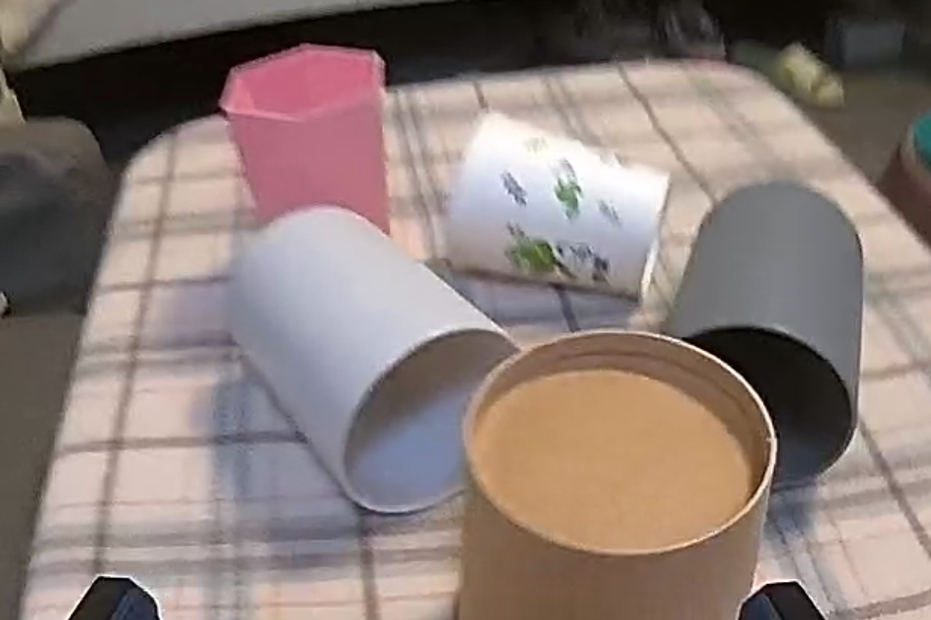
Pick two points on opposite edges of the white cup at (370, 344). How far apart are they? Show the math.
Physical size ≈ 6.5 cm
Opposite edges: (299, 430), (430, 273)
Apparent size = √((430 - 299)² + (430 - 273)²) = 204 px
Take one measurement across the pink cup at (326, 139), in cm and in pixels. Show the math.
Physical size ≈ 5.9 cm
Opposite edges: (234, 143), (382, 137)
Apparent size = √((382 - 234)² + (143 - 137)²) = 148 px
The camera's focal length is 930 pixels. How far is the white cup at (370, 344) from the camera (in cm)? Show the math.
Depth = focal length × physical size / apparent size = 930 × 6.5 / 204 = 29.6 cm
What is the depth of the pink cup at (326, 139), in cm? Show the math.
Depth = focal length × physical size / apparent size = 930 × 5.9 / 148 = 37.1 cm
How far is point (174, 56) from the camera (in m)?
1.744
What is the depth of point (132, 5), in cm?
135.3
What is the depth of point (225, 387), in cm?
36.7
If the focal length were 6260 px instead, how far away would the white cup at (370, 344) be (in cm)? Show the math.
Depth = focal length × physical size / apparent size = 6260 × 6.5 / 204 = 199.5 cm
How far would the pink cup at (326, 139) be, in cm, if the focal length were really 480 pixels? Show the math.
Depth = focal length × physical size / apparent size = 480 × 5.9 / 148 = 19.1 cm
